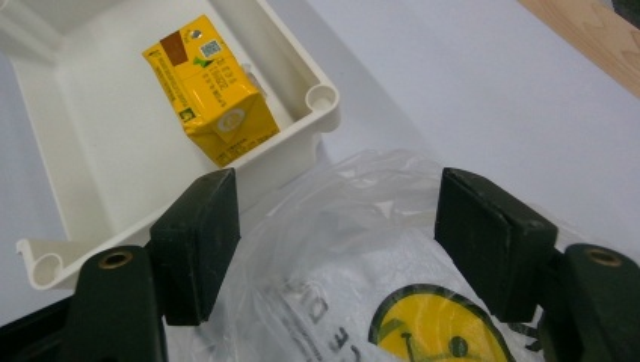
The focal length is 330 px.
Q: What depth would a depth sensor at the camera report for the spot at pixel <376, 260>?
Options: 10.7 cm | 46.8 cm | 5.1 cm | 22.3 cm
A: 22.3 cm
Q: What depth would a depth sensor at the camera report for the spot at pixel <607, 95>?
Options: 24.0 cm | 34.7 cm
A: 24.0 cm
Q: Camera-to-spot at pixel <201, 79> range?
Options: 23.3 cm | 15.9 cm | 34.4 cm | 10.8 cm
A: 15.9 cm
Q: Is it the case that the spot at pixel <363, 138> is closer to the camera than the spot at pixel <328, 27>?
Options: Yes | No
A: Yes
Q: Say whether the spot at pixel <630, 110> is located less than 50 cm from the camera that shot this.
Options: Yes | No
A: Yes
